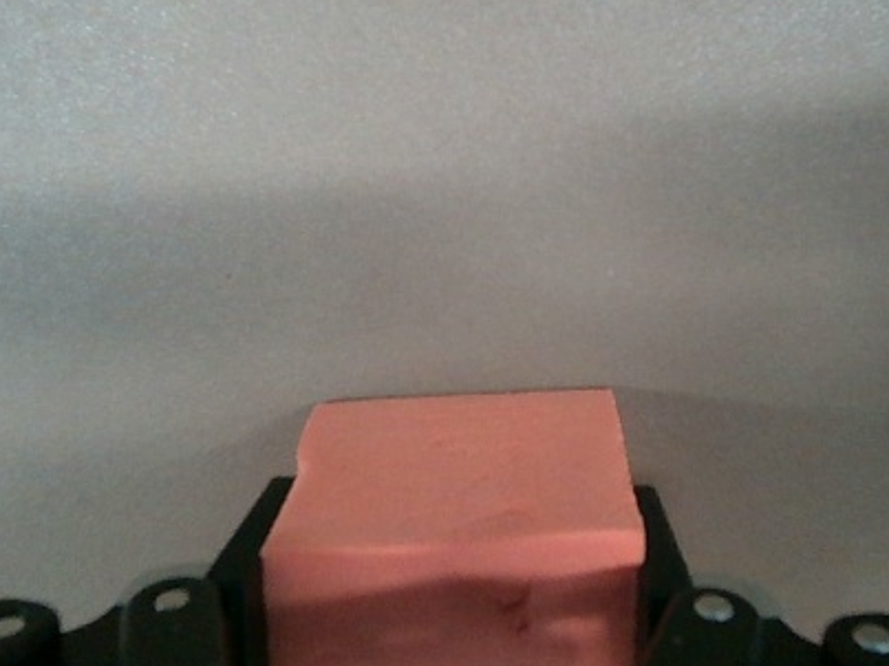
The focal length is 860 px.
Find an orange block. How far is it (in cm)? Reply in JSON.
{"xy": [453, 554], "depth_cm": 12.0}
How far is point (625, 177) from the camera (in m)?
0.173
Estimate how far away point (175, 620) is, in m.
0.109
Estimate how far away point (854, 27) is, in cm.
16.8
